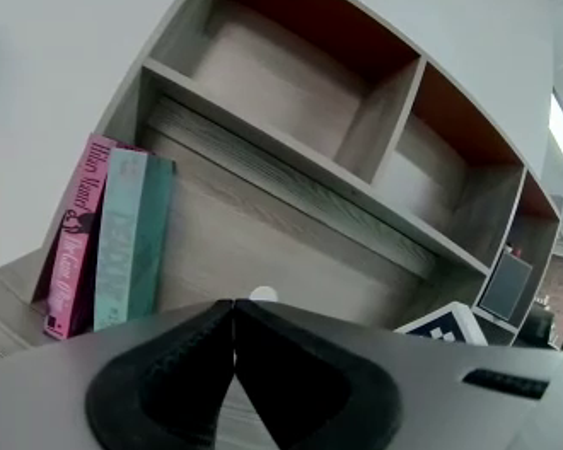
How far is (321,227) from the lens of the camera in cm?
44.5

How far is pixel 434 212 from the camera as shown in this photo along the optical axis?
51.1cm

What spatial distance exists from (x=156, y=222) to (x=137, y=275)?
79mm

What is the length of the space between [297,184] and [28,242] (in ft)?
1.559

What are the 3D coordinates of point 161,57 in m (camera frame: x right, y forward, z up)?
(-0.137, 0.239, 0.197)

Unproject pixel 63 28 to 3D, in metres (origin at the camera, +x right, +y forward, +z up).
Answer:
(-0.358, 0.255, 0.324)

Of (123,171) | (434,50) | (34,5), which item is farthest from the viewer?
(434,50)

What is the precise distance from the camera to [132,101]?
0.238 metres

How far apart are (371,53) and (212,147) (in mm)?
287

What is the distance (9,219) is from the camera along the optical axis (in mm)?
300

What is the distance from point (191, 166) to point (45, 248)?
9.15 inches

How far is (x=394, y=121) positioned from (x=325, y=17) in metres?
0.182

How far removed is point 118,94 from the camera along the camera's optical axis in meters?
0.209

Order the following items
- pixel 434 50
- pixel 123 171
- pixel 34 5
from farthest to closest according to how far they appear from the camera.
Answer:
pixel 434 50 → pixel 34 5 → pixel 123 171

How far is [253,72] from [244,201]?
21.2 centimetres

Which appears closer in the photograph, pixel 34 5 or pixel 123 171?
pixel 123 171

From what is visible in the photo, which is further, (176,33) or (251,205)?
(251,205)

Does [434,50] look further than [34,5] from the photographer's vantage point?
Yes

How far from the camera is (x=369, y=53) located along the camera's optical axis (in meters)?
0.343

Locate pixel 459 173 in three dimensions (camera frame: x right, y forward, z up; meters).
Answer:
(0.390, 0.515, 0.098)

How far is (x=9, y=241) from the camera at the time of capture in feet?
1.009

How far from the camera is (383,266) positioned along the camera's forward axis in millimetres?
497

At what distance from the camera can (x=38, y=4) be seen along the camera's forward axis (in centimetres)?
22.3
